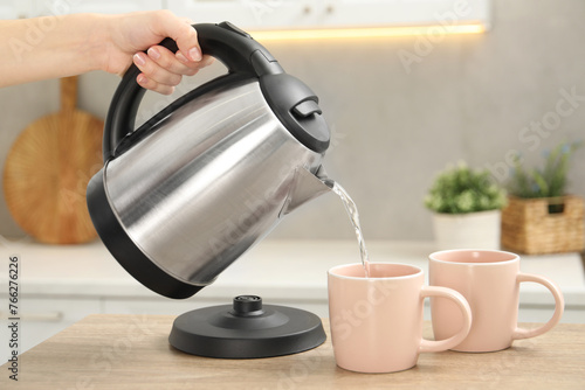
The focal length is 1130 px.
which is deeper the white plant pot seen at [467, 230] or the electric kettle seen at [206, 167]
the white plant pot
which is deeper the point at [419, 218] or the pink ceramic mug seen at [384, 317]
the point at [419, 218]
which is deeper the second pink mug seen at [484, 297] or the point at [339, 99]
the point at [339, 99]
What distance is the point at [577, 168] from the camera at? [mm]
2082 millimetres
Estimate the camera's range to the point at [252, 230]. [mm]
1024 millimetres
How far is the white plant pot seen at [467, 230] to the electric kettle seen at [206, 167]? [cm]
94.4 centimetres
